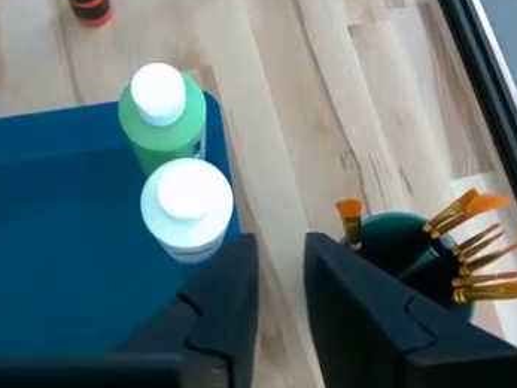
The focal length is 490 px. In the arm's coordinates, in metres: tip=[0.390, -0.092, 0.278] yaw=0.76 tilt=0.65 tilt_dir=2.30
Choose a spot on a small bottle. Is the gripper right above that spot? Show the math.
Small bottle: at (185, 193)
Spot straight below the gripper: (250, 304)
Offset right in the picture: about -0.037 m
Offset up in the picture: about 0.045 m
Picture right, in the arm's axes = (cos(yaw), sin(yaw)) = (cos(0.76), sin(0.76)) = (0.725, 0.689)
Picture up, in the arm's axes = (-sin(yaw), cos(yaw)) = (-0.689, 0.725)
Move = offset right * picture right + offset up * picture up = -0.037 * (0.725, 0.689) + 0.045 * (-0.689, 0.725) = (-0.058, 0.007) m
Goal = tip + move = (0.390, -0.092) + (-0.058, 0.007) = (0.332, -0.085) m
Distance to move = sqrt((-0.058)^2 + 0.007^2) = 0.058 m
Lined up (within 0.02 m)? 0.058 >= 0.02, so no
